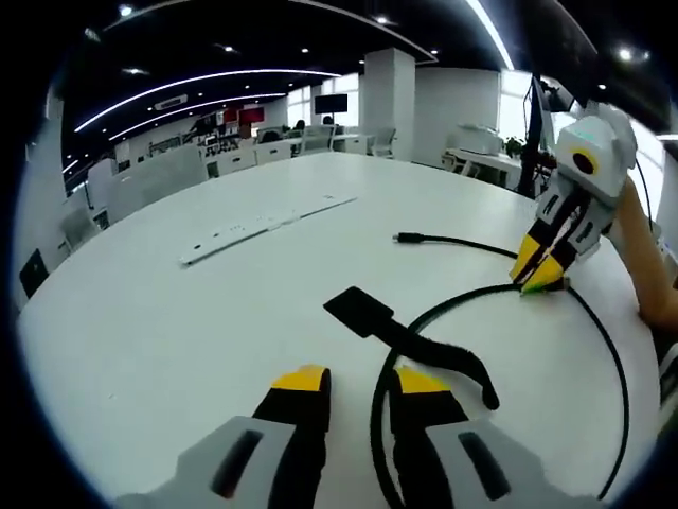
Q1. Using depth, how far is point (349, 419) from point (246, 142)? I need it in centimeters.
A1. About 393.9 cm.

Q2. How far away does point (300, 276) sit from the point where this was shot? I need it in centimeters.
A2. I'd say 20.3 cm.

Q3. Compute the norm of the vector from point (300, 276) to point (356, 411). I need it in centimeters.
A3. 13.2 cm

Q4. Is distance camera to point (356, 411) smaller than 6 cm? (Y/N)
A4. N

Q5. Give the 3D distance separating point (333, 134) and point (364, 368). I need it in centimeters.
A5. That's roughly 300.4 cm.

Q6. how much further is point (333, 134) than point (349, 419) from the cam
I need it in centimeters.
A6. Point (333, 134) sits 246.6 cm further back.

